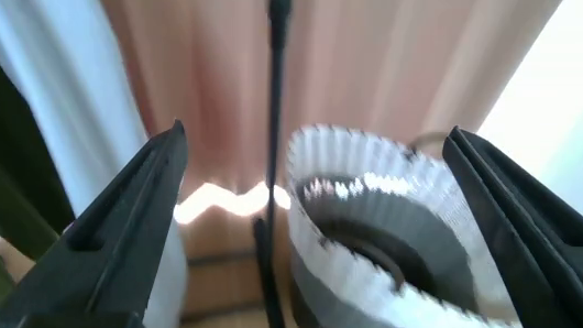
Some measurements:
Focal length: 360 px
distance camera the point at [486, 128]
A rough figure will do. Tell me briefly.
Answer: 43in.
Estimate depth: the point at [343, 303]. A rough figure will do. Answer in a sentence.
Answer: That's 25in.
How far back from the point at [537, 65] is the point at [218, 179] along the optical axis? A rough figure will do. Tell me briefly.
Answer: Approximately 9in.
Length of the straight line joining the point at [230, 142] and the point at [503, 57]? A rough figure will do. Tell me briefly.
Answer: Approximately 30in.
